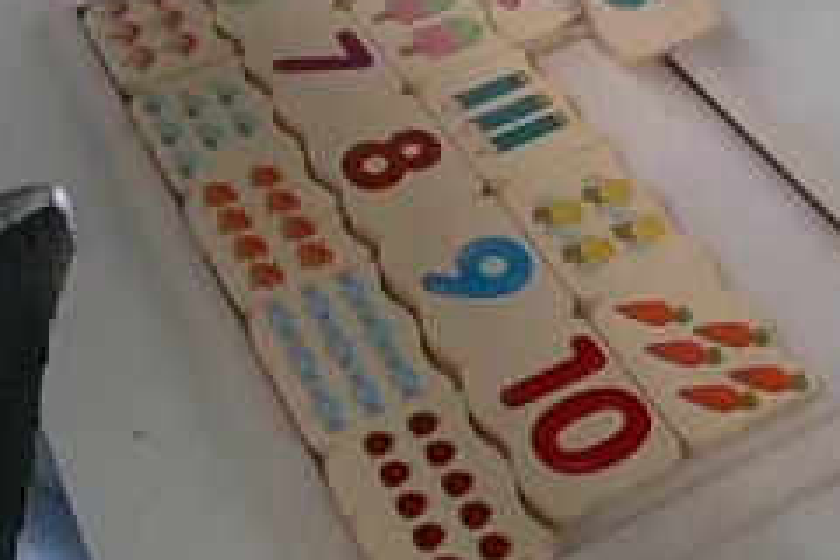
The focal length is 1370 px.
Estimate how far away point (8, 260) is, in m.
0.090
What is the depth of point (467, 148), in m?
0.288
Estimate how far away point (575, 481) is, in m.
0.230
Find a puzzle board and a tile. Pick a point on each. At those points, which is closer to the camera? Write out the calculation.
Puzzle board: at (712, 341), depth: about 24.8 cm
Tile: at (449, 533), depth: about 22.5 cm
Compare the depths: 22.5 < 24.8
Closer: tile
